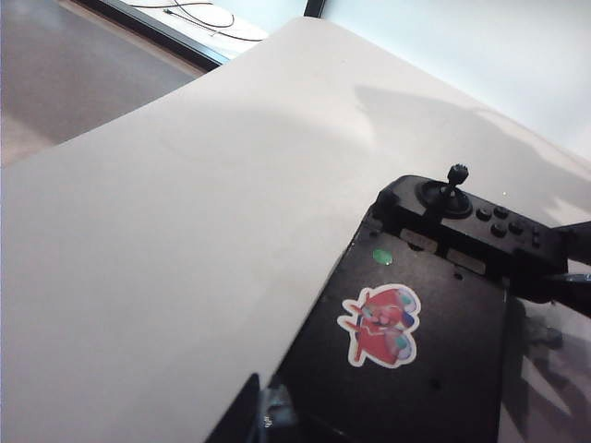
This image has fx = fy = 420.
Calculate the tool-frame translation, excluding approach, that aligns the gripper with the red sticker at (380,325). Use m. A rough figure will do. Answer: right by 0.04 m; down by 0.05 m
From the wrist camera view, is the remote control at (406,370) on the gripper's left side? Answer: no
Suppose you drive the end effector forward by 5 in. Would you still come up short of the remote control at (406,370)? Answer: no
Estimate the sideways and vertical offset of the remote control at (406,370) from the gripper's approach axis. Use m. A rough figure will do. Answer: right by 0.05 m; down by 0.05 m
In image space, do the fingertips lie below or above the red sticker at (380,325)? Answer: below
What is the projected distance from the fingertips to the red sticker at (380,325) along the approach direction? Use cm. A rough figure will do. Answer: ~7 cm
